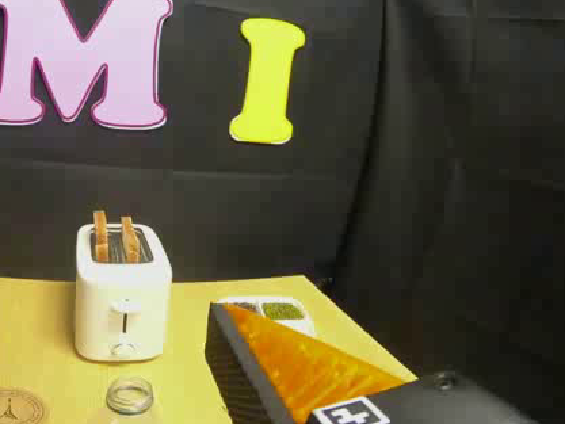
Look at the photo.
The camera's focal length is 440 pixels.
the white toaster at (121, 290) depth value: 49.5 centimeters.
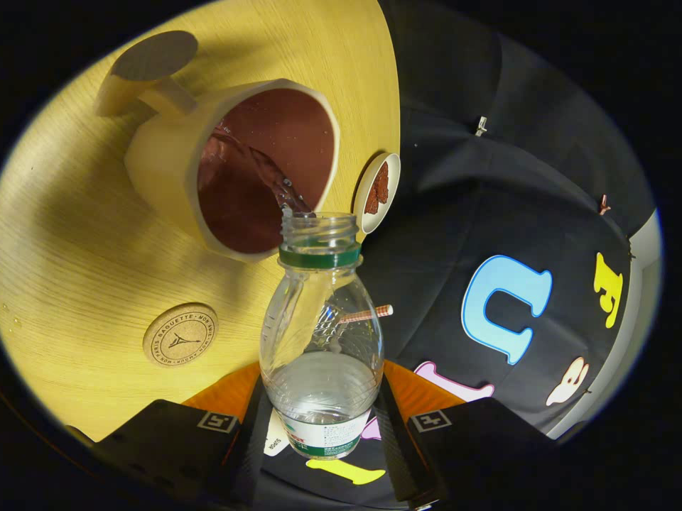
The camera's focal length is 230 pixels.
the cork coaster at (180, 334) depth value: 18.5 centimeters.
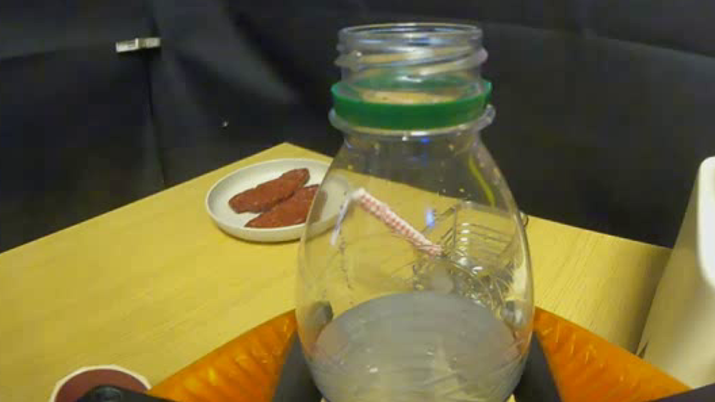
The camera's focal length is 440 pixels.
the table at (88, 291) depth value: 43.4 centimeters.
